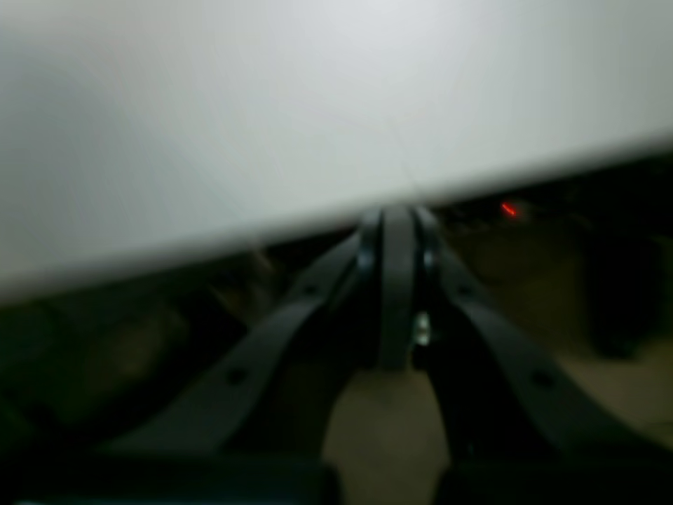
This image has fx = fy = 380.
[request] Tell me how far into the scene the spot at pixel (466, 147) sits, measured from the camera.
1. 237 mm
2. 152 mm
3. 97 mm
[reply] 2
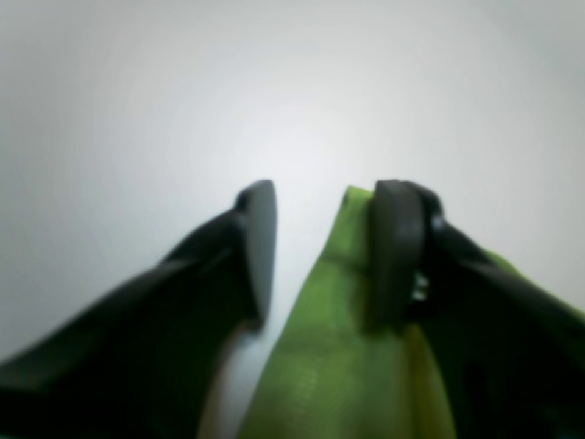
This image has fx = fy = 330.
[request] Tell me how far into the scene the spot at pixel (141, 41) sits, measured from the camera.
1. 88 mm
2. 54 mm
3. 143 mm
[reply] 3
